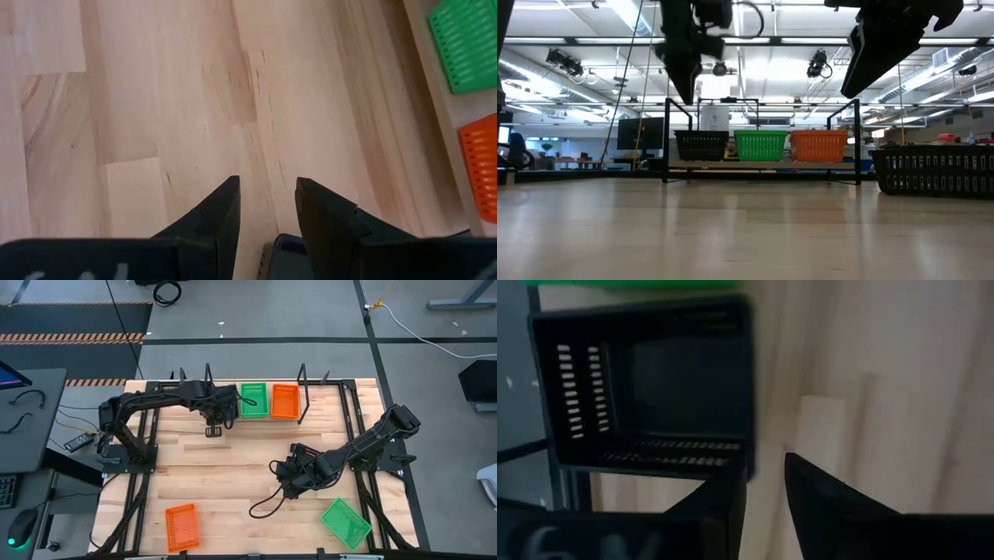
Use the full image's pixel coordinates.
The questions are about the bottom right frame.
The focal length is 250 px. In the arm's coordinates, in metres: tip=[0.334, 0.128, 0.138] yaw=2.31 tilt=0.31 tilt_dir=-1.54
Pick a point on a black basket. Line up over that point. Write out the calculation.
Black basket: at (644, 389)
Going straight down, the gripper lands at: (792, 422)
Gap right in the picture ~ -0.148 m
Gap up in the picture ~ 0.032 m
Picture right, in the arm's axes = (cos(yaw), sin(yaw)) = (cos(2.31), sin(2.31)) = (-0.674, 0.739)
Picture up, in the arm's axes = (-sin(yaw), cos(yaw)) = (-0.739, -0.674)
Move = gap right * picture right + gap up * picture up = -0.148 * (-0.674, 0.739) + 0.032 * (-0.739, -0.674) = (0.076, -0.131) m
Target = tip + move = (0.334, 0.128) + (0.076, -0.131) = (0.410, -0.003) m
Distance to move = sqrt(0.076**2 + (-0.131)**2) = 0.151 m
Lined up to begin with (within 0.02 m)? 0.151 >= 0.02, so no
